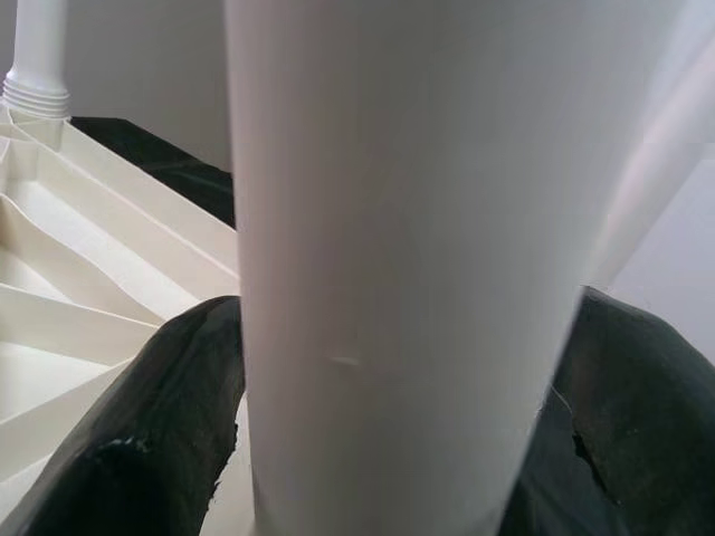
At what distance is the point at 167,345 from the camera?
0.07m

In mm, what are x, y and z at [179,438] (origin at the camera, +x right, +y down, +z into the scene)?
(-24, 24, 62)

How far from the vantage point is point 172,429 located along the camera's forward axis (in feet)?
0.20

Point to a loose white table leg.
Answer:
(391, 223)

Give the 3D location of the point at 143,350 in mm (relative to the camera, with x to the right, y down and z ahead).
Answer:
(-33, 14, 70)

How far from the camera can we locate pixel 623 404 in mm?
70

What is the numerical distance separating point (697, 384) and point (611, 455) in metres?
0.02

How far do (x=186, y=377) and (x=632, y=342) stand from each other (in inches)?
2.63

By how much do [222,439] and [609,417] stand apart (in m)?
0.06

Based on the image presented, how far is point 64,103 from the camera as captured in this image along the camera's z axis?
0.38 meters

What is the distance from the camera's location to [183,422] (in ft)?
0.21

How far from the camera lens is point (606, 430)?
7.3 centimetres

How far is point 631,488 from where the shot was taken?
67 millimetres

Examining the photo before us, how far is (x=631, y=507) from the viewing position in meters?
0.07
